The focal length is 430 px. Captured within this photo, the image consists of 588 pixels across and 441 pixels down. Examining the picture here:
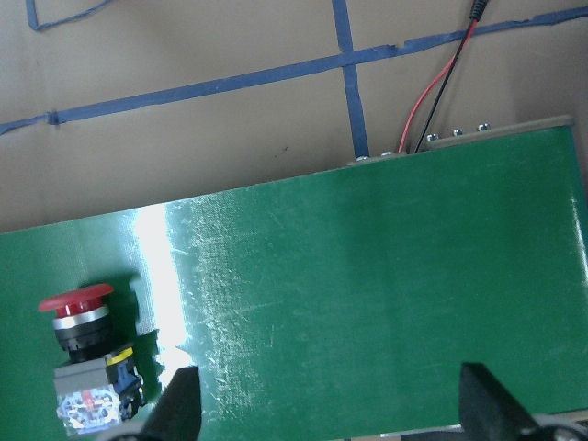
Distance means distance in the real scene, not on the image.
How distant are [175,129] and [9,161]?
5.66 inches

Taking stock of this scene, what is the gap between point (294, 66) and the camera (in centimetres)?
32.1

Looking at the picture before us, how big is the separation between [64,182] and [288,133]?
18.4cm

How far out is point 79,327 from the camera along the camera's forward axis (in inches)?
9.63

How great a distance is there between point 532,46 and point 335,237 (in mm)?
203

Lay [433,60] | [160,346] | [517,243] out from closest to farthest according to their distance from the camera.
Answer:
[517,243] < [160,346] < [433,60]

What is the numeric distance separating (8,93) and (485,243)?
0.377 metres

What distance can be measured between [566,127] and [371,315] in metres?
0.147

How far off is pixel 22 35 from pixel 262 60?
0.665 ft

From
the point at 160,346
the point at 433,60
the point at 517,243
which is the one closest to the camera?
the point at 517,243

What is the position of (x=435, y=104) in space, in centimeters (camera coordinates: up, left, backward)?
(8.2, -9.9, -30.3)

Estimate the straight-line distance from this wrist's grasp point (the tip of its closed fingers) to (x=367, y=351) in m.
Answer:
0.088

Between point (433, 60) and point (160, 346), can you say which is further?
point (433, 60)

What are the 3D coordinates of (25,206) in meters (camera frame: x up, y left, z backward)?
(0.012, 0.220, -0.346)

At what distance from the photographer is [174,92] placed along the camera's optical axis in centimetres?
33.2

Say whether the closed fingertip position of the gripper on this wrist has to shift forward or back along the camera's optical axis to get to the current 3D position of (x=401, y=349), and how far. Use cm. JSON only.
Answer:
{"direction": "forward", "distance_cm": 7.9}

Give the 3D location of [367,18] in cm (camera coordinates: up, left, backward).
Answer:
(14.9, -5.3, -31.4)

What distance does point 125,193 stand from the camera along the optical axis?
1.099 feet

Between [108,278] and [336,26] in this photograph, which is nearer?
[108,278]

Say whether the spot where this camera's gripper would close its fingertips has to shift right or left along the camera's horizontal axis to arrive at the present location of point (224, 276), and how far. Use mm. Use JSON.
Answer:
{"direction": "left", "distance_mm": 54}

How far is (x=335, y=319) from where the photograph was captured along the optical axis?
24.4cm

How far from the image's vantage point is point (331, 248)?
0.804 ft

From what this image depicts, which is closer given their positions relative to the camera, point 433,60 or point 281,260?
point 281,260

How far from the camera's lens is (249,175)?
1.062ft

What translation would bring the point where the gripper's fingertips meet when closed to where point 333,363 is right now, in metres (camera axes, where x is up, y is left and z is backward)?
(-0.024, -0.010, -0.084)

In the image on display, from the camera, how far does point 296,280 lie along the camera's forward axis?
247 millimetres

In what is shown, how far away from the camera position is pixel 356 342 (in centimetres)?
24.3
